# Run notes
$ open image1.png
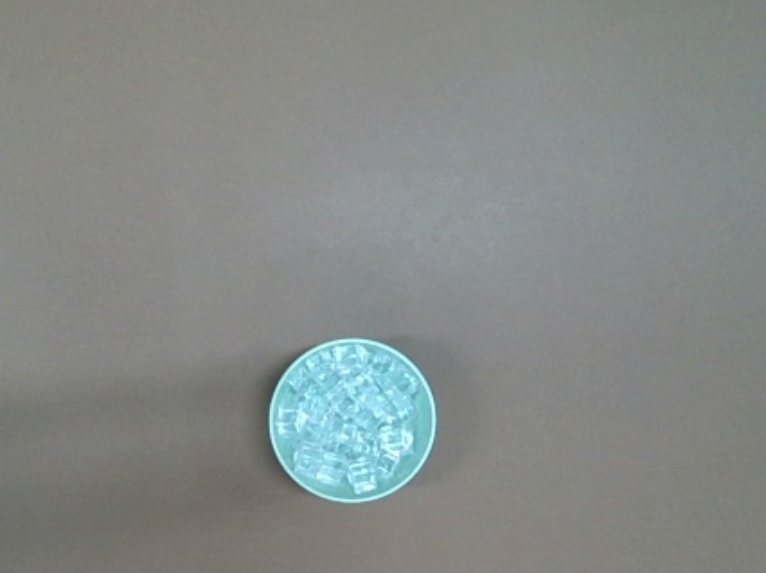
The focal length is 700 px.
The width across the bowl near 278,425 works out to 13.7 cm.
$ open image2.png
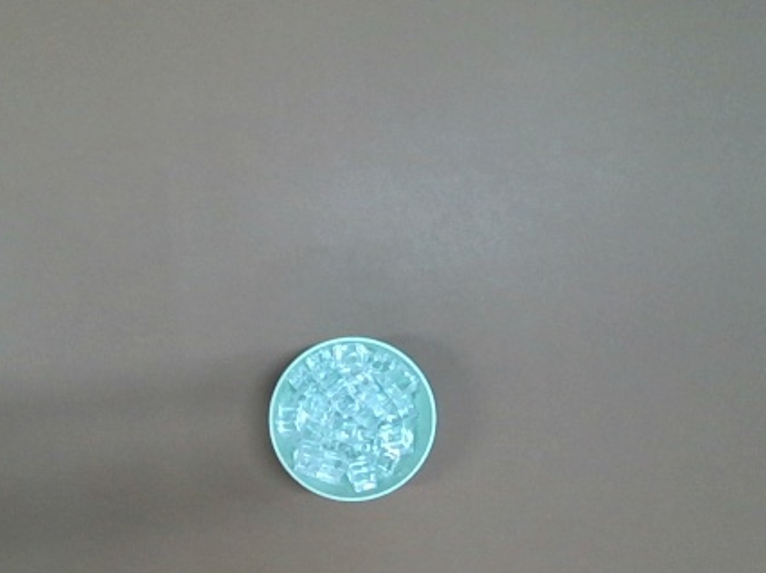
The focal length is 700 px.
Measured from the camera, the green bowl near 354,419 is 58.2 cm away.
